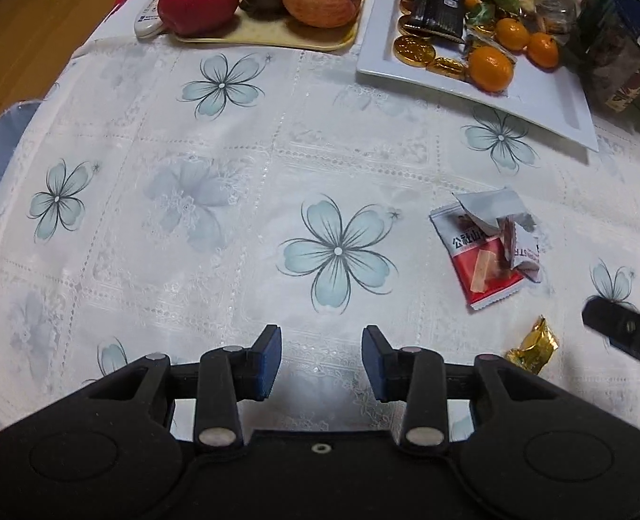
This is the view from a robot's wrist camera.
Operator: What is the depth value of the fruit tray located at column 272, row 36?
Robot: Depth: 295 mm.
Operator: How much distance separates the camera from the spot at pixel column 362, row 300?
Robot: Somewhere near 233 mm.
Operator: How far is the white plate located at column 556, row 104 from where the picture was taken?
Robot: Somewhere near 284 mm.
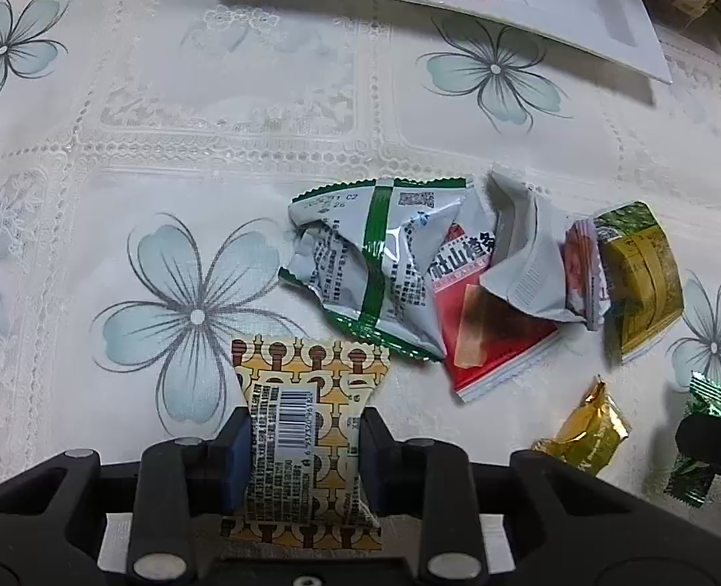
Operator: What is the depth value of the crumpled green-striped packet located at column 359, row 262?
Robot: Depth: 165 mm.
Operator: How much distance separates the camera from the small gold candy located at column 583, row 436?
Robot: Somewhere near 174 mm.
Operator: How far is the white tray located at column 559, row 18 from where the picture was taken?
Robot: Somewhere near 219 mm.
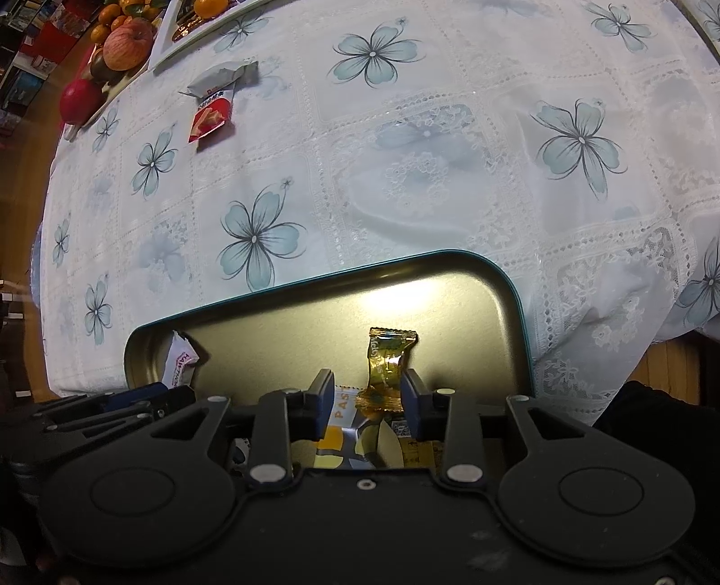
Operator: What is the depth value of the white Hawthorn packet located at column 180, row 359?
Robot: Depth: 240 mm.
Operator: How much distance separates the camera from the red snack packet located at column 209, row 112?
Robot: Somewhere near 254 mm.
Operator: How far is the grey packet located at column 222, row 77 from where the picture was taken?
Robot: Somewhere near 244 mm.
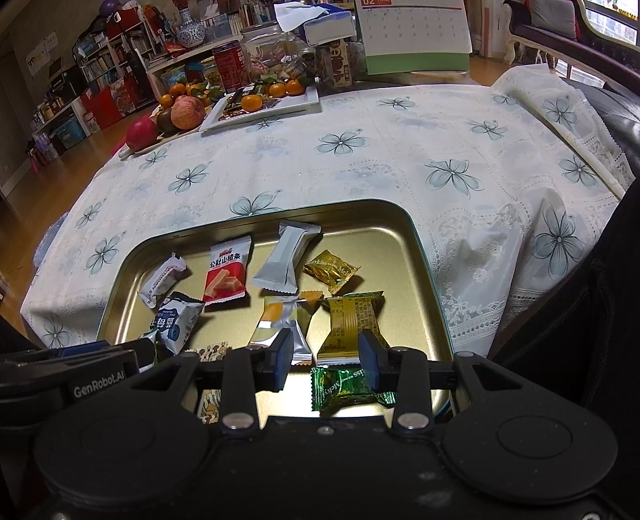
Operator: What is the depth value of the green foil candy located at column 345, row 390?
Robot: Depth: 185 mm.
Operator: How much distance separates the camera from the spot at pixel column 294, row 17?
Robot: Somewhere near 457 mm.
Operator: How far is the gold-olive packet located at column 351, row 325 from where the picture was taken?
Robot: Somewhere near 207 mm.
